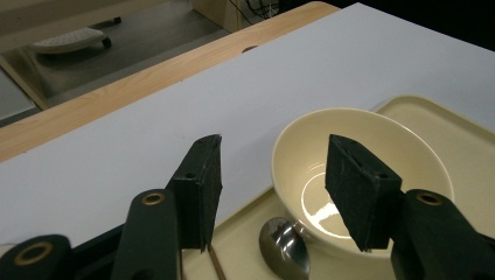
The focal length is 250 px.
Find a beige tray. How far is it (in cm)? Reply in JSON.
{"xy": [461, 142], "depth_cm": 26.4}
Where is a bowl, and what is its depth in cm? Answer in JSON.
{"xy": [392, 142], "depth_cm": 20.5}
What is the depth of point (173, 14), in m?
1.84
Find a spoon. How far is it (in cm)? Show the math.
Position in the image: (283, 245)
Opposite edges: (265, 261), (303, 241)
Size in the image = sqrt((303 - 265)^2 + (261 - 241)^2) = 43 px
True size ≈ 3.2 cm
Distance from the camera = focal length * true size / size in the image = 250 * 3.2 / 43 = 18.6 cm
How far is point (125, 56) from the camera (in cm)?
150.0
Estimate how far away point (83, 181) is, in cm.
25.3
